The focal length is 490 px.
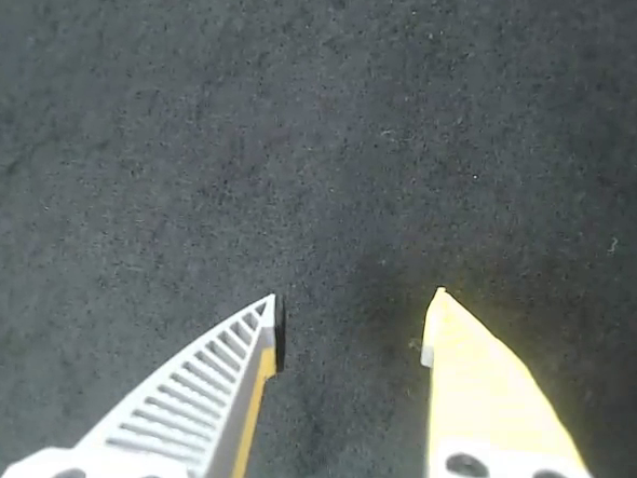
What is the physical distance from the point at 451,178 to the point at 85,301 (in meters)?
0.13

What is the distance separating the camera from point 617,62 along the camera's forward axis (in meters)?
0.15

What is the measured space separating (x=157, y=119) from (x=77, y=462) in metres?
0.12

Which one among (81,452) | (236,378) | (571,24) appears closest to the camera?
(81,452)

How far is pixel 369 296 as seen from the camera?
0.520 feet

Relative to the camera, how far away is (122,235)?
16.5 cm

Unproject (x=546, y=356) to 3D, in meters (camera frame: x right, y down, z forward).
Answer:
(0.071, 0.037, 0.155)

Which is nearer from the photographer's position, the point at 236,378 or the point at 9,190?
the point at 236,378

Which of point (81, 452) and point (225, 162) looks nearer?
point (81, 452)

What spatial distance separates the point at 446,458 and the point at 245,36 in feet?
0.46

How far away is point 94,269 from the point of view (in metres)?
0.17

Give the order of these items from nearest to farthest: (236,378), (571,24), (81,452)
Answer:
(81,452)
(236,378)
(571,24)

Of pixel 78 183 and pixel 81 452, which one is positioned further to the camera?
pixel 78 183

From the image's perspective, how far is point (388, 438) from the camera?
0.518 feet

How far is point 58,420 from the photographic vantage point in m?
0.17

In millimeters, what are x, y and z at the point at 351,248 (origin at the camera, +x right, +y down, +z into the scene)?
(11, 3, 159)

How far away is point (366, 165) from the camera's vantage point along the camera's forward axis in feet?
0.52

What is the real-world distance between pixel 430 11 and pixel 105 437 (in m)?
0.15

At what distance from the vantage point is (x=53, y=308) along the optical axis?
166 millimetres

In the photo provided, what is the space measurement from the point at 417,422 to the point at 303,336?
45 mm

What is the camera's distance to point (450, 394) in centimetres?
9.2

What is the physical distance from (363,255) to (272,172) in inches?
1.59

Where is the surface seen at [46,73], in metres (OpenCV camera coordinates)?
(-0.093, -0.057, 0.167)
